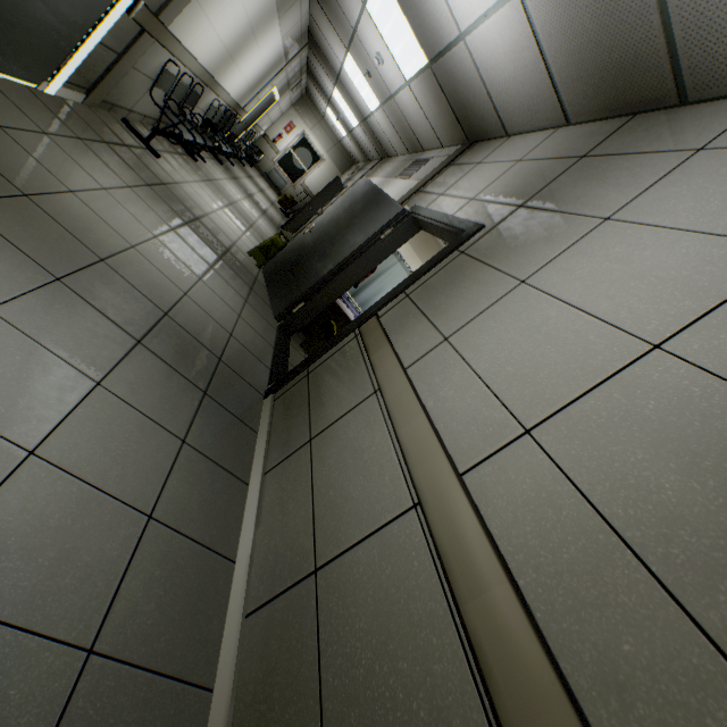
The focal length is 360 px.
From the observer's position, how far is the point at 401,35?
4344mm

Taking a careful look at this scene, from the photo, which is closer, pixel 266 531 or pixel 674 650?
pixel 674 650

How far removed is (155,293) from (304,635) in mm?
2448

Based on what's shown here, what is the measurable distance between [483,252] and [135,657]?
259 cm

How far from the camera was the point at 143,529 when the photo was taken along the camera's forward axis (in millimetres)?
1498

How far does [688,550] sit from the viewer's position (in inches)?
31.7

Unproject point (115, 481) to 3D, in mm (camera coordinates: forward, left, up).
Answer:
(1530, 1045, -495)

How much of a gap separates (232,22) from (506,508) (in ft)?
22.1

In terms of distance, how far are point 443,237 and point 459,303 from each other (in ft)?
5.14

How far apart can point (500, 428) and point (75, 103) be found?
5.09 meters

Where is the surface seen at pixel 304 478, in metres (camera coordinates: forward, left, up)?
(1.92, 0.31, -0.61)

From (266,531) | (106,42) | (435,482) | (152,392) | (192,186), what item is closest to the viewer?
(435,482)

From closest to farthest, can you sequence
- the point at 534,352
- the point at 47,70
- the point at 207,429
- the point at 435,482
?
the point at 435,482
the point at 534,352
the point at 207,429
the point at 47,70

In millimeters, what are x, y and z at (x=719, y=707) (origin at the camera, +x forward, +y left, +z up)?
(644, -630, -608)

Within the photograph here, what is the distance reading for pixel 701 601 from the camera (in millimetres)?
742

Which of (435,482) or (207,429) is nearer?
(435,482)

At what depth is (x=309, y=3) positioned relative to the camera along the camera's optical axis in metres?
6.55

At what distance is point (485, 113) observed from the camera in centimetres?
387

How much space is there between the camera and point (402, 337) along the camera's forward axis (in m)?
2.30

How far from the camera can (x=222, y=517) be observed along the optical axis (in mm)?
1880

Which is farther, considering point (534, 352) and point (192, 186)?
point (192, 186)

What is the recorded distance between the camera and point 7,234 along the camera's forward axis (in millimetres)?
1893

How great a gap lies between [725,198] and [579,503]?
1.38 m
